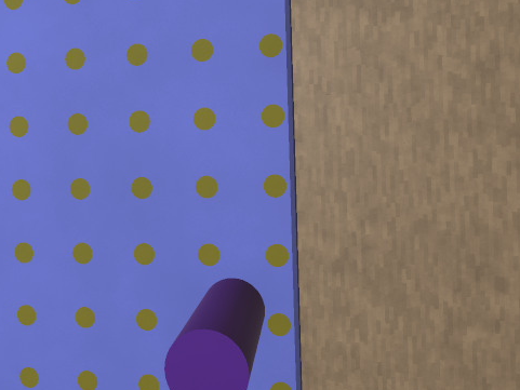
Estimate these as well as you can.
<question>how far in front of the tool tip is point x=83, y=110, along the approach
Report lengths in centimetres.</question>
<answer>Something like 9.1 centimetres.</answer>
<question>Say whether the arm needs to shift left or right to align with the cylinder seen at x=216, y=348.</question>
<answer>Hmm, right.</answer>
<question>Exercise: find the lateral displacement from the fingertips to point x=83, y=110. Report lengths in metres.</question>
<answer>Best guess: 0.054 metres left.</answer>
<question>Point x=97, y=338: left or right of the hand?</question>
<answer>Left.</answer>
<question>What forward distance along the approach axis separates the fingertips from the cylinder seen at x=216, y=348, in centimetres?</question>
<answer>Around 2.1 centimetres forward.</answer>
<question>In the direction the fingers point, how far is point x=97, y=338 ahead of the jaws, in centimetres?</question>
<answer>9.1 centimetres from the fingertips.</answer>
